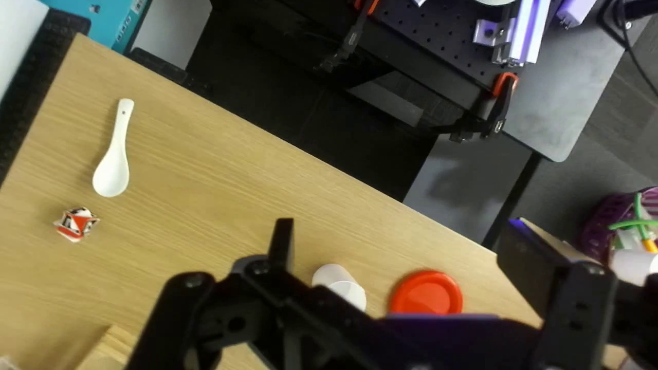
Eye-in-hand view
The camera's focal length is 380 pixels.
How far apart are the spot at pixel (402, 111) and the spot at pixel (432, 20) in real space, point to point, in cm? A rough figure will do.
77 cm.
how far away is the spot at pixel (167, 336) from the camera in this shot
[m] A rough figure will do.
0.09 m.
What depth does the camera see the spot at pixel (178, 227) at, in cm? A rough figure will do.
57 cm.
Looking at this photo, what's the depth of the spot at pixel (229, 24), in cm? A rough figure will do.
122 cm.
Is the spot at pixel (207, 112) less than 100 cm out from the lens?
Yes.
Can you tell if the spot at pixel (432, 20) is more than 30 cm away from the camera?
Yes.
